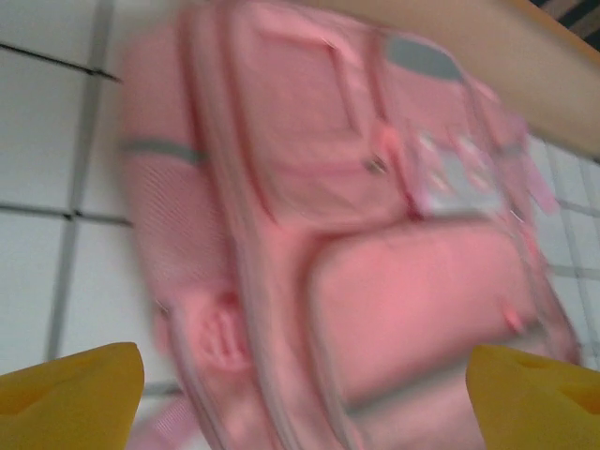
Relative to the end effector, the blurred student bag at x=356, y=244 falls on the right.
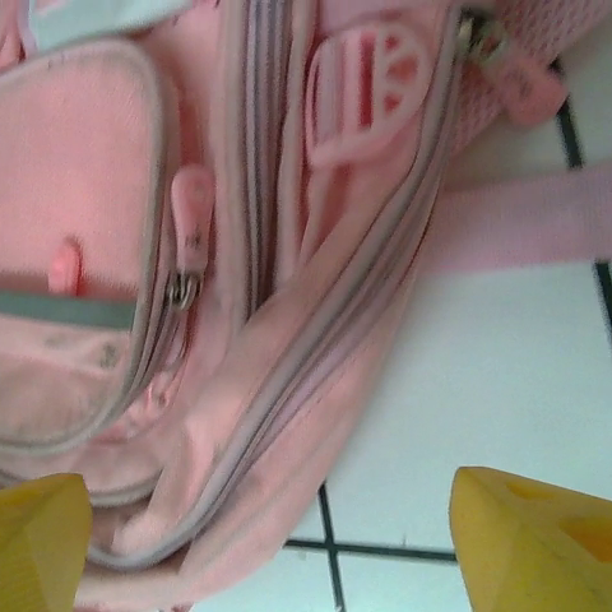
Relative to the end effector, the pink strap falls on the right.
